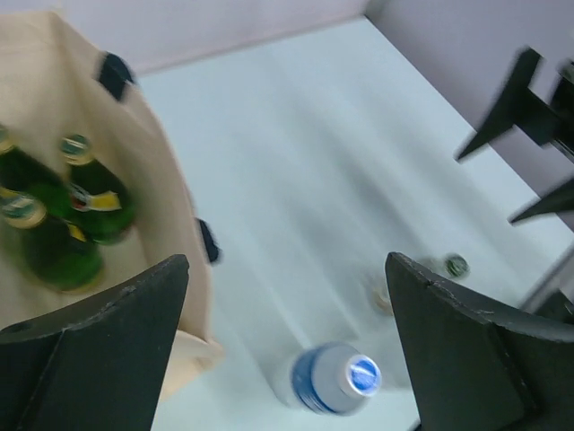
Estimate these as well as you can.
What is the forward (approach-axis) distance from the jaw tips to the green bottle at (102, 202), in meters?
0.178 meters
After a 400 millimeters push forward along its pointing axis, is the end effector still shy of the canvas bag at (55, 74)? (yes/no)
no
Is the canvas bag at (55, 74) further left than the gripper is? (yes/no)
yes
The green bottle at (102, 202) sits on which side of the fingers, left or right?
left
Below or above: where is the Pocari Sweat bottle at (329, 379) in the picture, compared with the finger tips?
below
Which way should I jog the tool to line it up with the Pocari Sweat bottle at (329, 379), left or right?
right
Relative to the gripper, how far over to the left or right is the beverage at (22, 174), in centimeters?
left: 27.0 centimeters
